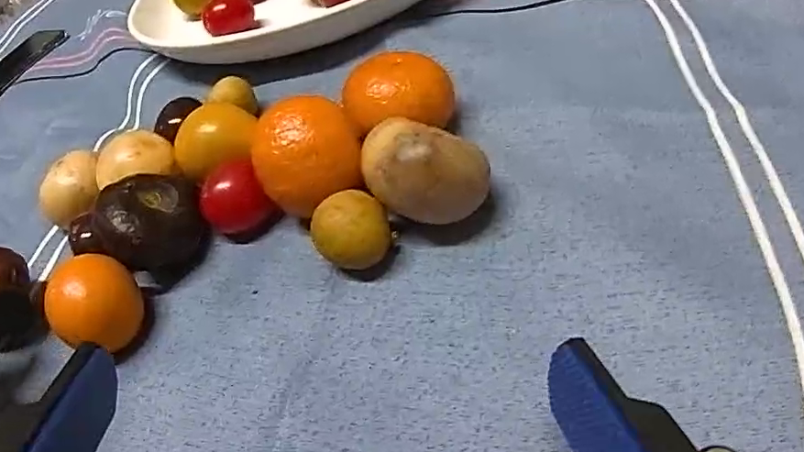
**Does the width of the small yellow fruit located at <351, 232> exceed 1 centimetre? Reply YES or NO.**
YES

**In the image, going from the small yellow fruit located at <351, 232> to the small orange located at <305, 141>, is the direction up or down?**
up

